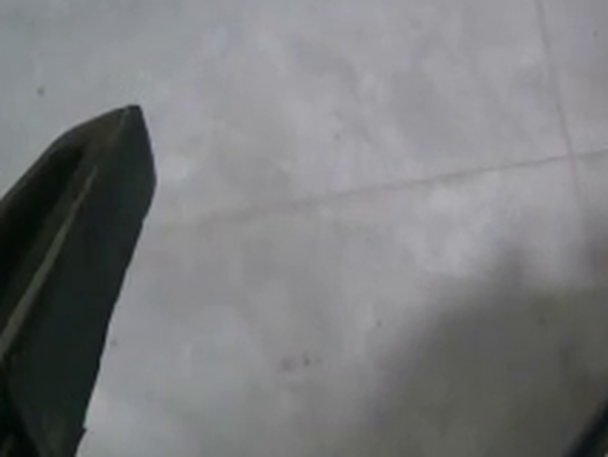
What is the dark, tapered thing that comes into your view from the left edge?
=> It looks like one of the fingers of your own gripper.
is the spot at column 18, row 127 further away than 70 inches from cam
(Y/N)
=> N
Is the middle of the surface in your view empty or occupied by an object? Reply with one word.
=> Empty
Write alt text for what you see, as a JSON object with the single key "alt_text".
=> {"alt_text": "A dark, pointed gripper finger at the left over a pale grey tiled surface with thin joint lines and a soft shadow at the lower right."}
How long would a straight line from the spot at column 598, row 198 to the floor at column 381, row 221 be?
=> 7.4 inches
Distance of the floor at column 381, row 221 from the lens?
=> 31.2 inches
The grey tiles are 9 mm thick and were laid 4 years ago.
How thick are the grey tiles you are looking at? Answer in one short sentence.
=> The grey tiles are 9 mm thick.
